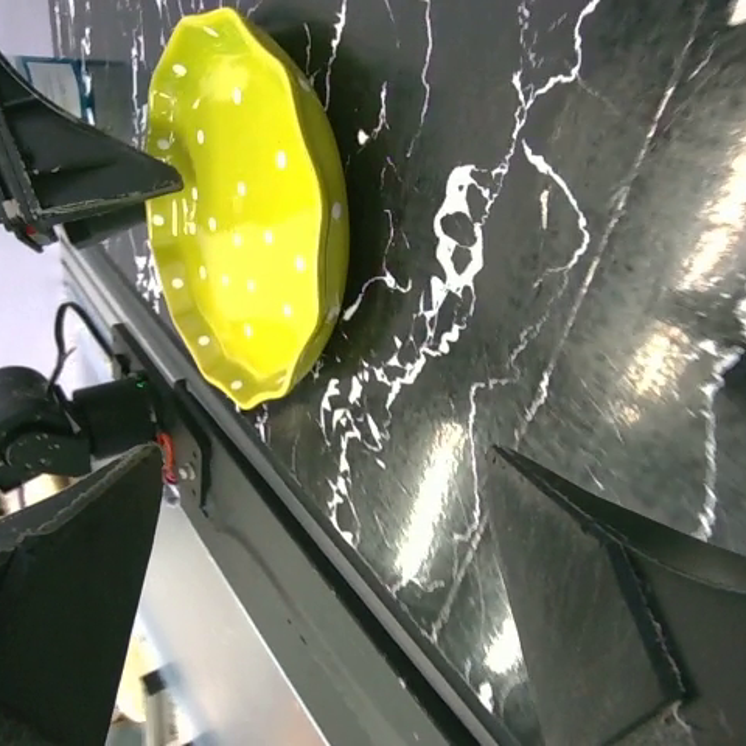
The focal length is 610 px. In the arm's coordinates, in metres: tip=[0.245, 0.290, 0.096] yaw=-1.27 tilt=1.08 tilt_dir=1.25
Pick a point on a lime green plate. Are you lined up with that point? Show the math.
Lime green plate: pixel (250, 244)
Where the gripper would land if it went straight down: (553, 388)
Error right in the image: about -0.182 m
Error up in the image: about 0.030 m
Image right, in the arm's axes = (cos(yaw), sin(yaw)) = (cos(-1.27), sin(-1.27)) = (0.296, -0.955)
Image up, in the arm's axes = (-sin(yaw), cos(yaw)) = (0.955, 0.296)
Move = error right * image right + error up * image up = -0.182 * (0.296, -0.955) + 0.030 * (0.955, 0.296) = (-0.025, 0.183) m
New position = tip + move = (0.245, 0.290) + (-0.025, 0.183) = (0.220, 0.473) m
Length of the move = sqrt((-0.025)^2 + 0.183^2) = 0.185 m
Lined up (within 0.02 m)? 0.185 >= 0.02, so no
